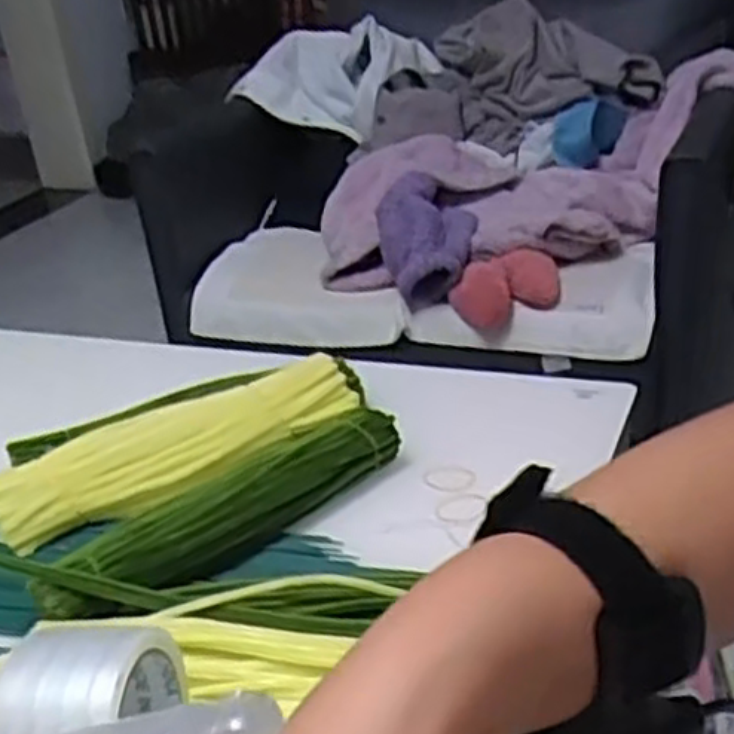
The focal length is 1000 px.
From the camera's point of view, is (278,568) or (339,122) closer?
(278,568)

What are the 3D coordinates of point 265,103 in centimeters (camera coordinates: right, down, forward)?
(-19.0, -49.0, 194.8)

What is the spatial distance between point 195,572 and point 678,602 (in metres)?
0.484

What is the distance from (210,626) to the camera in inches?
23.57

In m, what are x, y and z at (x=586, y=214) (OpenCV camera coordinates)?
(0.357, -0.245, 1.658)

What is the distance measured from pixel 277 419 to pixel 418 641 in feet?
2.025

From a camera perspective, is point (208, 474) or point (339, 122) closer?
point (208, 474)

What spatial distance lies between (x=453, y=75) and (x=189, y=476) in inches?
53.18

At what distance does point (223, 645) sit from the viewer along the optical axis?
58.7 cm

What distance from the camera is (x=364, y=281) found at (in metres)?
1.633

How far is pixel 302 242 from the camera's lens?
1779 millimetres

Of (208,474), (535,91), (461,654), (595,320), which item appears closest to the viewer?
(461,654)

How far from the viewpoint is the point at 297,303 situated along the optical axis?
1688 mm

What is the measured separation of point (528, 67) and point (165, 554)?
147.6 centimetres

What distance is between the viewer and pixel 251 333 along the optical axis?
171.1 cm

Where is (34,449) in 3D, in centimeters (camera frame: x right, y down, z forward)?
(-27.3, 6.9, 82.7)

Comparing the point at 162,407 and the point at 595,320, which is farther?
the point at 595,320

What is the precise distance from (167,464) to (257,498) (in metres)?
0.120

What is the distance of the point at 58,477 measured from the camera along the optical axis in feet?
2.563

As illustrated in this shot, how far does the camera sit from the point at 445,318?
1.561 m

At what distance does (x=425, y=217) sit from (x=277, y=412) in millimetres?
809

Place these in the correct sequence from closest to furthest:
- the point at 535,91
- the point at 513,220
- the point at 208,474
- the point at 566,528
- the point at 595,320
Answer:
the point at 566,528
the point at 208,474
the point at 595,320
the point at 513,220
the point at 535,91

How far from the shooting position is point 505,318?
1542 millimetres
